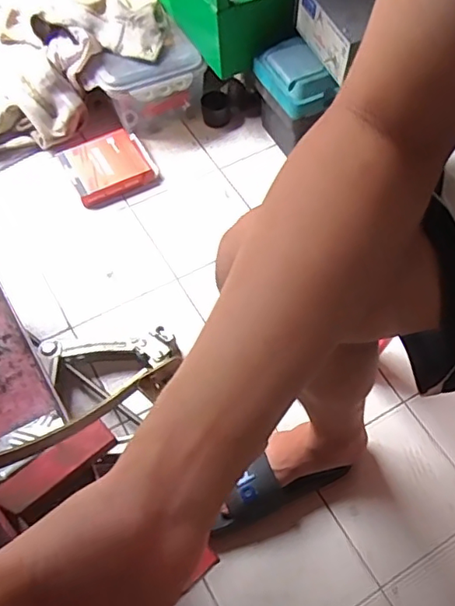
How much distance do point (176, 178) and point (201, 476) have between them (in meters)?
0.902

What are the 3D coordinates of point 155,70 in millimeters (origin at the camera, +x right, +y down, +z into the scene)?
(-129, -425, 1063)

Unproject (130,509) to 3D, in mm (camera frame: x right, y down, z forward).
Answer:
(-44, 94, 247)

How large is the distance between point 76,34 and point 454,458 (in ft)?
3.186

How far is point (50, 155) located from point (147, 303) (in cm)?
38.8

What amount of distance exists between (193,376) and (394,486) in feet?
2.013

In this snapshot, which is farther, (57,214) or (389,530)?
(57,214)

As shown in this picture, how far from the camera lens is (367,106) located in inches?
11.58

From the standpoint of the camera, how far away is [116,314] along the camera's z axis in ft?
3.043

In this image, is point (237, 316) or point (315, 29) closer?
point (237, 316)

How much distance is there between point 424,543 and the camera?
28.62 inches

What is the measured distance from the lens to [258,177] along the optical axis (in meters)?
1.108

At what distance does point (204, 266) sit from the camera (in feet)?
3.244

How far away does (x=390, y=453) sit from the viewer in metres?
0.801

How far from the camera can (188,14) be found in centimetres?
109.8

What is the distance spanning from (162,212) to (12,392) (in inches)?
19.67

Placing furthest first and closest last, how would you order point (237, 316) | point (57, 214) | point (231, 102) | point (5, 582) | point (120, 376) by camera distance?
point (231, 102) → point (57, 214) → point (120, 376) → point (237, 316) → point (5, 582)

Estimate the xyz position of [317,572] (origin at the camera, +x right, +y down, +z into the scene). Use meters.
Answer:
(0.124, 0.371, 0.719)

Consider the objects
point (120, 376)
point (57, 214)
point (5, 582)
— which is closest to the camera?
point (5, 582)

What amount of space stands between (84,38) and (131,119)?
0.518 feet

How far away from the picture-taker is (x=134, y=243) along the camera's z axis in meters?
1.030

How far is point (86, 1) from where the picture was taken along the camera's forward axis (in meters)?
1.090

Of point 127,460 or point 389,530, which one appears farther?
point 389,530
